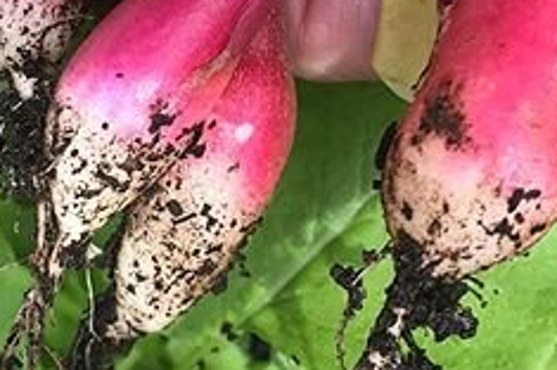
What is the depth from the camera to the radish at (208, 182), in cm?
19.8
